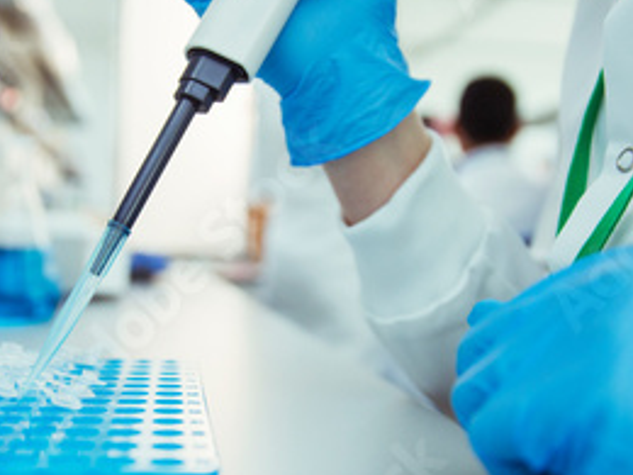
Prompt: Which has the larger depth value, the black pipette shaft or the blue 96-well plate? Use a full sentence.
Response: For the black pipette shaft versus the blue 96-well plate, the deeper object is the black pipette shaft.

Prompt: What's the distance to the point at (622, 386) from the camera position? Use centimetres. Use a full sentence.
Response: The point at (622, 386) sits 15.7 cm from the camera.

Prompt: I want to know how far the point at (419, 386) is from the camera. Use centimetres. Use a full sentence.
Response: The camera's distance to the point at (419, 386) comes out to 30.6 cm.

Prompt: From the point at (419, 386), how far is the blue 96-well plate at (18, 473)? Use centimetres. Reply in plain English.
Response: Straight-line distance, the point at (419, 386) to the blue 96-well plate at (18, 473): 18.9 cm.

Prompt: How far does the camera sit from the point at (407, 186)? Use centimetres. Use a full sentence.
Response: From the lens, the point at (407, 186) is about 27.8 cm away.

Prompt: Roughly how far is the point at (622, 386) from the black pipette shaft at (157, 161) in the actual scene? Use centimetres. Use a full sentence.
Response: Taking depth into account, the point at (622, 386) and the black pipette shaft at (157, 161) are 13.2 cm apart.

